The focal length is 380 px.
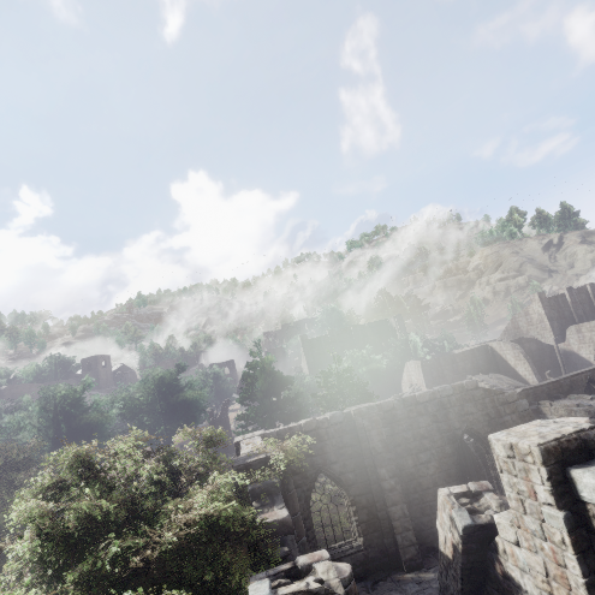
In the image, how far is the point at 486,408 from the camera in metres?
17.4

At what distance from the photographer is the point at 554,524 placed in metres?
6.38

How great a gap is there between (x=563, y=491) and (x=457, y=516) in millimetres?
3455

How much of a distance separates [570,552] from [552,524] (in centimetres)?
40

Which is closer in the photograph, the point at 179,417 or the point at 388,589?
the point at 388,589

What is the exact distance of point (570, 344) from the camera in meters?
48.1

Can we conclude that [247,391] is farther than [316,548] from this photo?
Yes

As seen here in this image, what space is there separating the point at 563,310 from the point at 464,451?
45916mm

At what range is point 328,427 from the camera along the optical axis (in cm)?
1604

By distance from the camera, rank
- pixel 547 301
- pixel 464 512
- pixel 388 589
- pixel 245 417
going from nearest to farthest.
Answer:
pixel 464 512 < pixel 388 589 < pixel 245 417 < pixel 547 301

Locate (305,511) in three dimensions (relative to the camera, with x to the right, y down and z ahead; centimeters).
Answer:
(31, 843, 1516)

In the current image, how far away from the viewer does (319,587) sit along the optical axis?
546cm

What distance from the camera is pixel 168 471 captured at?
36.5ft

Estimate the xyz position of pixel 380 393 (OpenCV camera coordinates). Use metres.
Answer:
(14.23, 16.80, 66.63)

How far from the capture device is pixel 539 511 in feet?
22.0

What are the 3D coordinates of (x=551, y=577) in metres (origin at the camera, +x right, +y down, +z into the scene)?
(4.37, 4.85, 6.73)

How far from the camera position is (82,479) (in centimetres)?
841

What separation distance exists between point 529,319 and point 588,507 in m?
54.6

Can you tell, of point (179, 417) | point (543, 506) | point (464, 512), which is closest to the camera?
point (543, 506)

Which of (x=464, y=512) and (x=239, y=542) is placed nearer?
(x=239, y=542)

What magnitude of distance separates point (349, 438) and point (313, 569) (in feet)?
32.9

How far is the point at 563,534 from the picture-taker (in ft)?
20.6

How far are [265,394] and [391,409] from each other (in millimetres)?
15969
